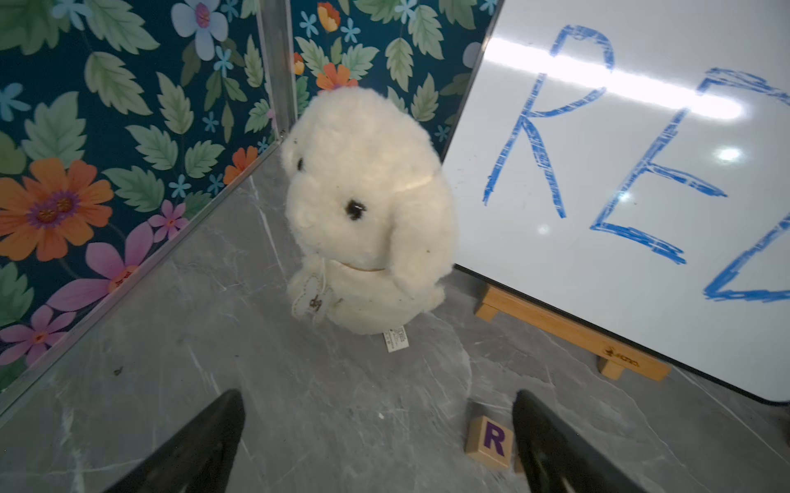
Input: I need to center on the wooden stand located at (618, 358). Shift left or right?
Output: Right.
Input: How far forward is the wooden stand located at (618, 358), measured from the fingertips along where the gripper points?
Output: 0.146 m.
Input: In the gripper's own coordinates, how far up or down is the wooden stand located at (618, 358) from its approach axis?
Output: 0.139 m down.
